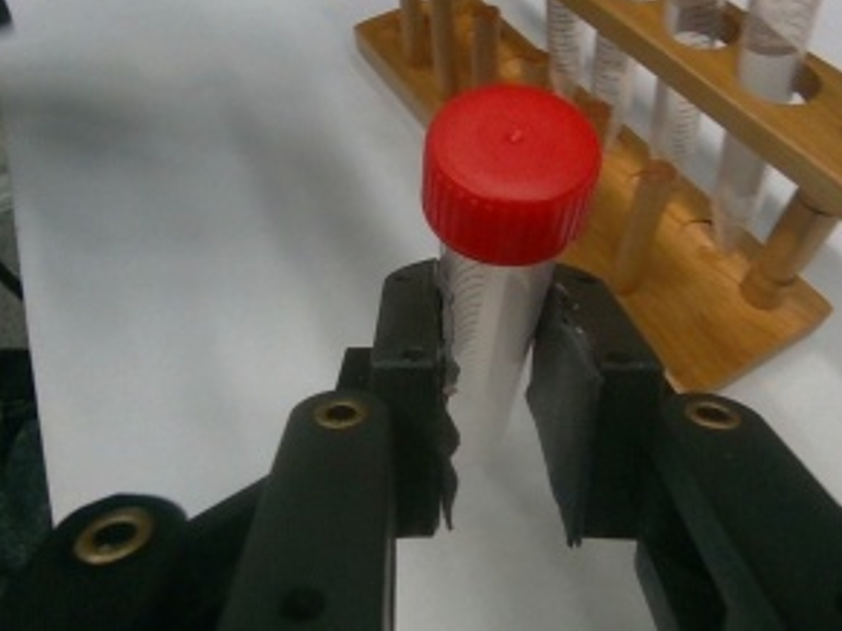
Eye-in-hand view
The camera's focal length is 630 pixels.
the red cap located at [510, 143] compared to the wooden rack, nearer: The red cap
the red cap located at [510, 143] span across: 16 mm
